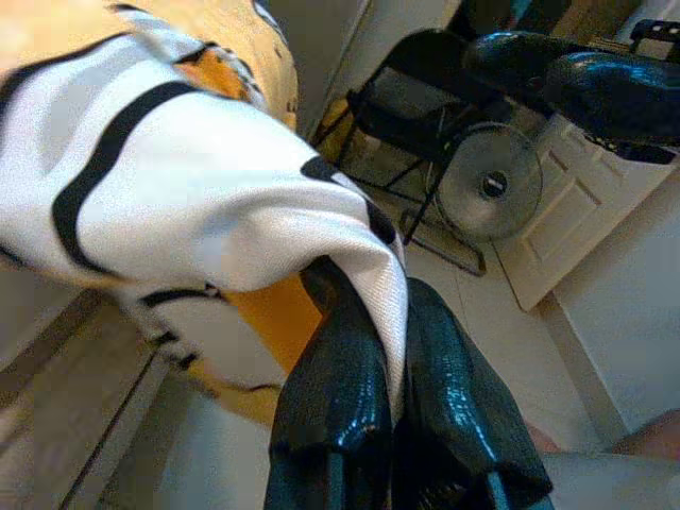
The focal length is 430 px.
the spot at pixel (320, 340) distance to camera: 6.9 centimetres
measured distance the spot at pixel (243, 253) to the spot at pixel (279, 64): 65.3 centimetres
the spot at pixel (279, 64) vs the spot at pixel (449, 374) closest: the spot at pixel (449, 374)
estimated depth of the spot at pixel (243, 253): 8.8 centimetres
